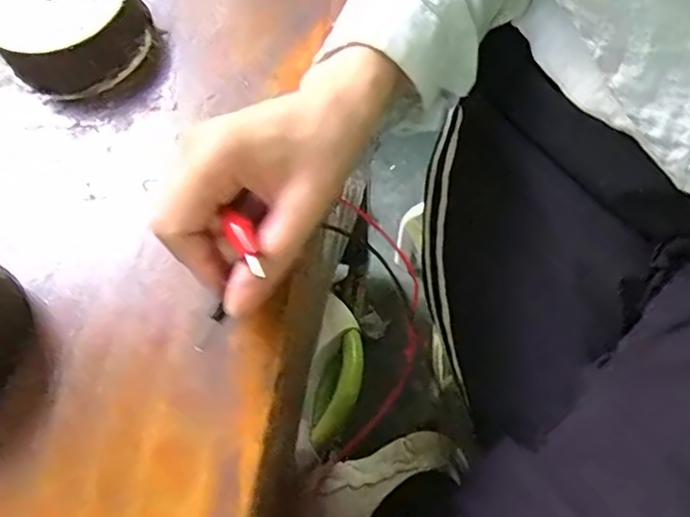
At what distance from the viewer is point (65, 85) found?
34.0 cm

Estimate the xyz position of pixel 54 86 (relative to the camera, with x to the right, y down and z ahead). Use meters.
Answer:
(-0.182, -0.108, 0.341)

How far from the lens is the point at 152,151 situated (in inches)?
12.74

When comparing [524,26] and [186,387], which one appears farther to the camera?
[524,26]

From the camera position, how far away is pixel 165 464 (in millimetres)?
259

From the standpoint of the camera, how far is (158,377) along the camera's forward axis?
27.4cm

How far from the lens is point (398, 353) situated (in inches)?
36.63

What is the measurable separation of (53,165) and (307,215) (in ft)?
0.575

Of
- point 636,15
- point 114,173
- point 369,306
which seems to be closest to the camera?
point 636,15

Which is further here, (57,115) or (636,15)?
(57,115)

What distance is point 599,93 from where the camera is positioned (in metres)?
0.335

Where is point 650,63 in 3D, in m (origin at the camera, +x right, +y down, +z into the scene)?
(0.147, -0.094, 0.271)

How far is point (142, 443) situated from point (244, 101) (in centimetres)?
20.4

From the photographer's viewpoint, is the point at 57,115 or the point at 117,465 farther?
the point at 57,115

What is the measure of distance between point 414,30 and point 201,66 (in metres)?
0.136

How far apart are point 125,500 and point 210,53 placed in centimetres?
26.2

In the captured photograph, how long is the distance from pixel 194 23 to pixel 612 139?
281mm

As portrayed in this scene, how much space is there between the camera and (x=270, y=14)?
0.370m

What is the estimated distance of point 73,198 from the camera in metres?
0.315

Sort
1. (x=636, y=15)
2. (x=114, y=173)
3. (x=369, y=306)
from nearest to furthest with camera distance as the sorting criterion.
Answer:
(x=636, y=15) → (x=114, y=173) → (x=369, y=306)

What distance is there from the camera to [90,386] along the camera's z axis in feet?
0.895

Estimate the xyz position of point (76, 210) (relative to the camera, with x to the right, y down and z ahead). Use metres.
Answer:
(-0.155, -0.028, 0.316)

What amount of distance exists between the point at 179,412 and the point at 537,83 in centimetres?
29.5
